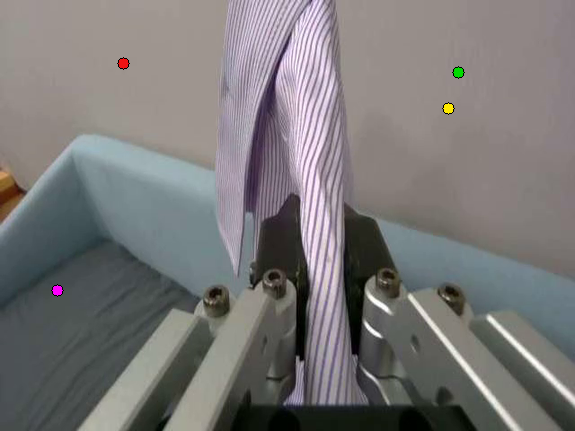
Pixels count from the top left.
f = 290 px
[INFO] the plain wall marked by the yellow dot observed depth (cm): 51.6
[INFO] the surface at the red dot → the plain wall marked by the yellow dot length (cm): 93.2
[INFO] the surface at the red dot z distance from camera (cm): 92.3
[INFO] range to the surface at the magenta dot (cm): 119.2
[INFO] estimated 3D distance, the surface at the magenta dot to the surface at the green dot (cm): 148.0
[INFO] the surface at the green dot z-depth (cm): 48.6
